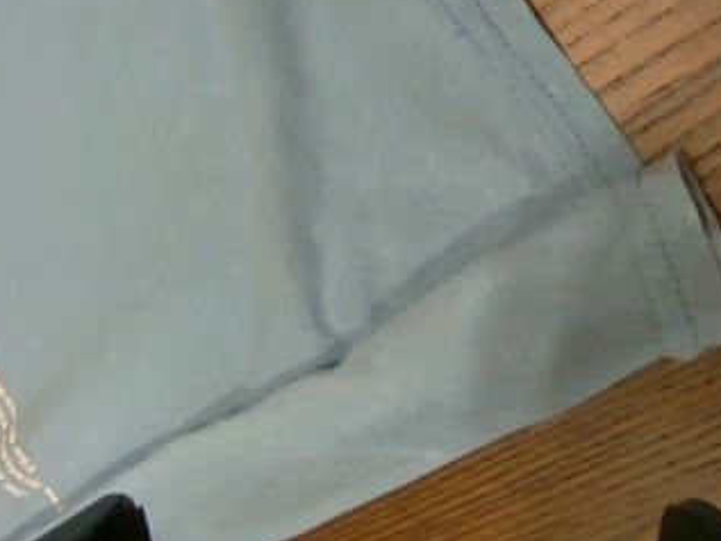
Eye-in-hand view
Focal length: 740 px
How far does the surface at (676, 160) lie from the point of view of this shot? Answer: 16.1 cm
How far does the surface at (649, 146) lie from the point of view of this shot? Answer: 16.4 cm
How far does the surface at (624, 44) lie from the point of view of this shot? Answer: 16.1 cm
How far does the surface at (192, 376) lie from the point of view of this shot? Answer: 24.6 cm
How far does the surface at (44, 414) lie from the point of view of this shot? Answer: 28.7 cm
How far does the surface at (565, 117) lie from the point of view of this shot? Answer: 17.0 cm
